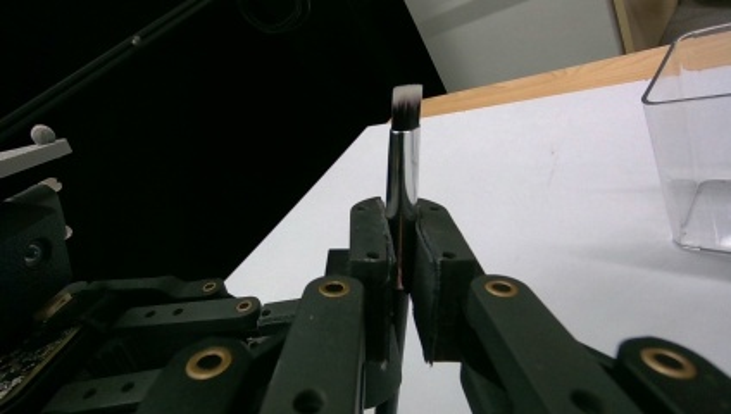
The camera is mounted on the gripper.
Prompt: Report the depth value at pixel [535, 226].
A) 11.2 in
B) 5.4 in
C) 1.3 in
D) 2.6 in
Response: A

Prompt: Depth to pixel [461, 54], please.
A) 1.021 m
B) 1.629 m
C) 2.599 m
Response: B

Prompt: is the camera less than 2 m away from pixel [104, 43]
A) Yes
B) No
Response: A

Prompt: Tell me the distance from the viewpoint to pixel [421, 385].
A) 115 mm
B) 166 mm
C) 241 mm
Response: C

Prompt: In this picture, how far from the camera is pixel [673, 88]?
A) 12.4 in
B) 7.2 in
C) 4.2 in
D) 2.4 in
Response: B

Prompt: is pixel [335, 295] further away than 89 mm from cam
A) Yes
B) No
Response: B

